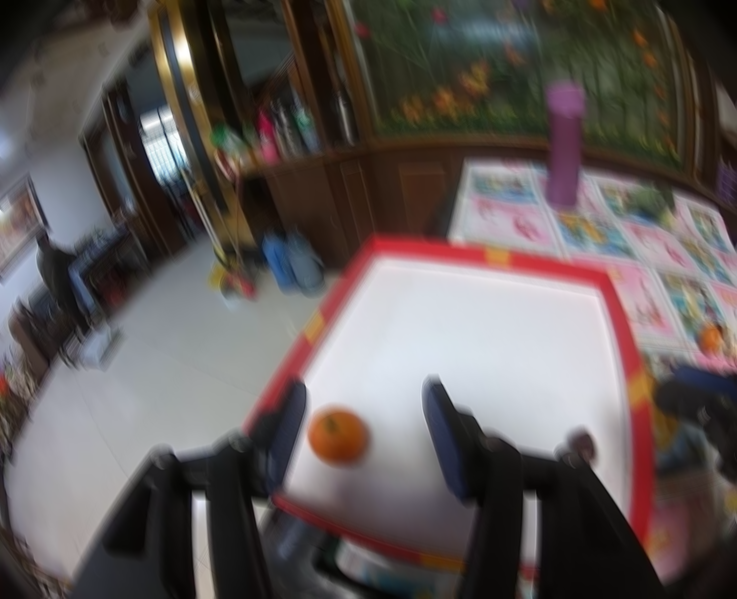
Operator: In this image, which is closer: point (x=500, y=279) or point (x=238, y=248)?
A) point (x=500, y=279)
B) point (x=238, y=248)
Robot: A
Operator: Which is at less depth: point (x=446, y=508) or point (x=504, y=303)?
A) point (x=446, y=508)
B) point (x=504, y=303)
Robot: A
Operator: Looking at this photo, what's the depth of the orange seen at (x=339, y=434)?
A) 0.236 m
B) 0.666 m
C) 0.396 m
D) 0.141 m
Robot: D
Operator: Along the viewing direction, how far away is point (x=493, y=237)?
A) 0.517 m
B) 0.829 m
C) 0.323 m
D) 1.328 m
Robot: C
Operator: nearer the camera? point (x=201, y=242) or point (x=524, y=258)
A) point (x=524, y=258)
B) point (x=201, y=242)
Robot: A
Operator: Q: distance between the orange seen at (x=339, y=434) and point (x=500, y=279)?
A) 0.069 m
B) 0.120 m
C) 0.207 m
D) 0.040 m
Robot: C
